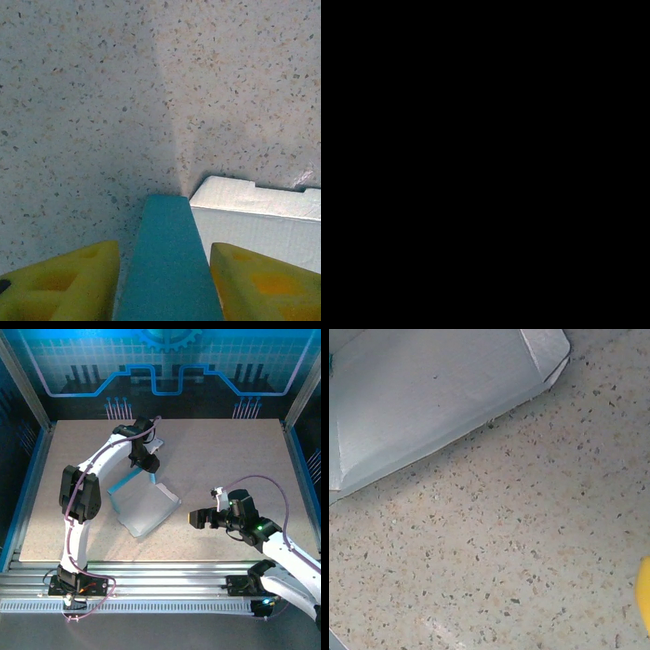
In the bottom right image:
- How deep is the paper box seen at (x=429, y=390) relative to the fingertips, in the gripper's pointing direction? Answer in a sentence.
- That'd be 21.4 cm.
